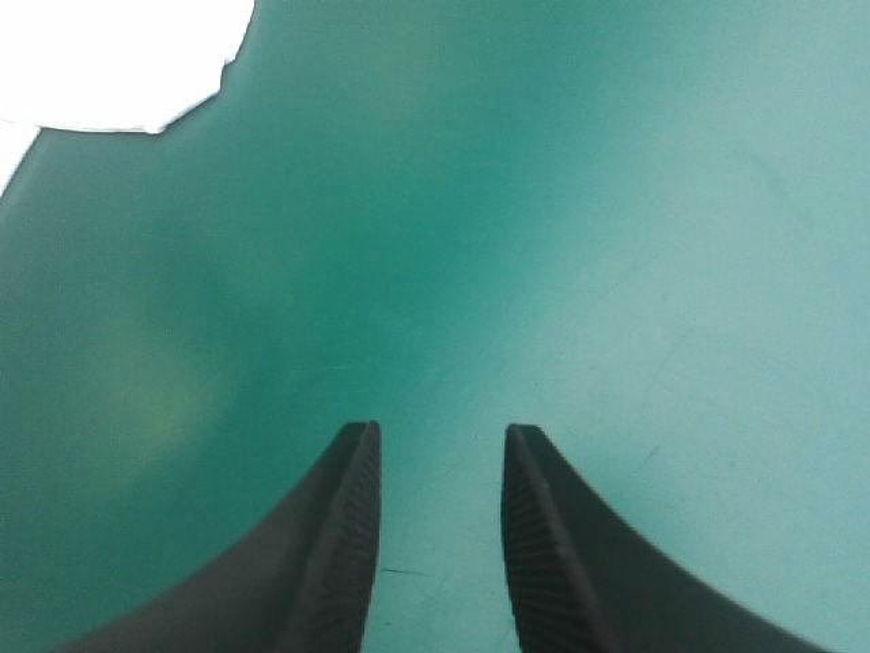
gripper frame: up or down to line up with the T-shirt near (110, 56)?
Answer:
up
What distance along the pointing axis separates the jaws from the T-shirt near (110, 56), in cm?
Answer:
38.3 cm
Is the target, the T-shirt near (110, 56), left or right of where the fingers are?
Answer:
left
